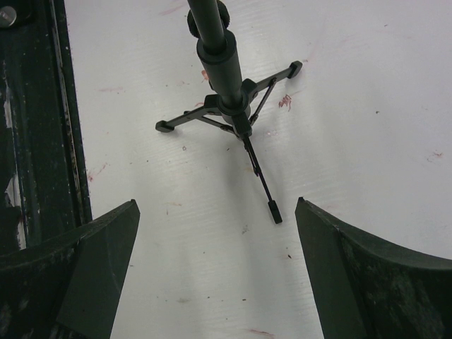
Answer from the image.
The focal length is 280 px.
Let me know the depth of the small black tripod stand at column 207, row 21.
4.2 inches

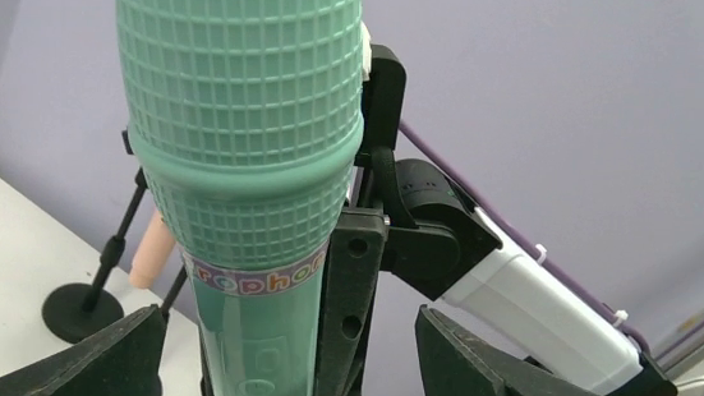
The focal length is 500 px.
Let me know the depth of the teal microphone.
3.0 inches

